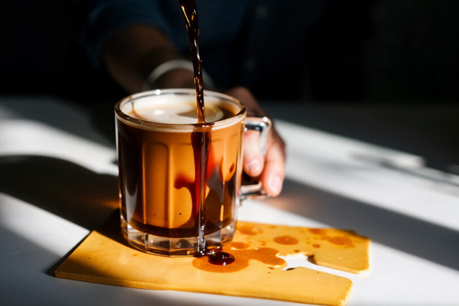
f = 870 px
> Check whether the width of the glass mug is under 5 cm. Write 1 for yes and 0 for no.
0
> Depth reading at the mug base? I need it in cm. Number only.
53.1
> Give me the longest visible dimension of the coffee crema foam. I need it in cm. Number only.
7.8
